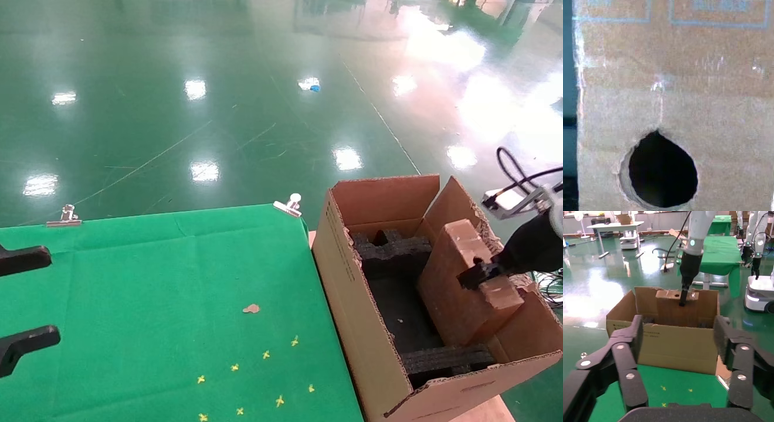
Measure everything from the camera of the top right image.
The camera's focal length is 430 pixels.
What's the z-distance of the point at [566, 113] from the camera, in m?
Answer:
0.346 m, roughly.
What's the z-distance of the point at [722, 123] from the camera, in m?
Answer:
0.098 m, roughly.
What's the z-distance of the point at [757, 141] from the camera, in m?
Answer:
0.098 m, roughly.
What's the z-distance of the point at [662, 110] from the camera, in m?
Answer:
0.099 m, roughly.
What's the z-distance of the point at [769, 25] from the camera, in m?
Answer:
0.093 m, roughly.
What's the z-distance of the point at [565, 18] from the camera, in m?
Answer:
0.334 m, roughly.
